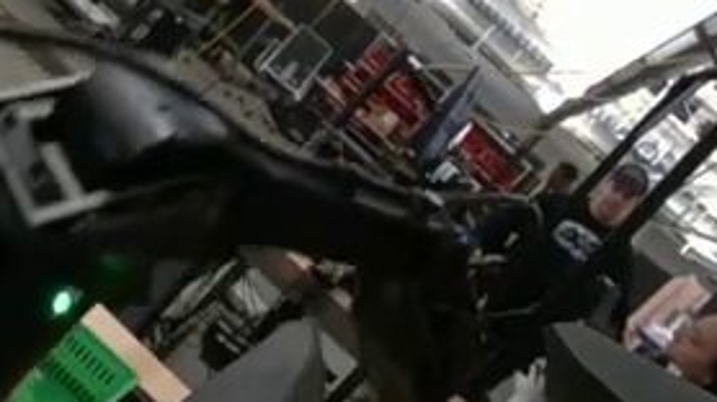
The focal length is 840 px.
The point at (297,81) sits 514 cm from the camera.
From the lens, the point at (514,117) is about 504 cm away.
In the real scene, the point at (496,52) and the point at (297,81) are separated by 121 cm, point to point.
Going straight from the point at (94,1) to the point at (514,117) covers 270 cm.
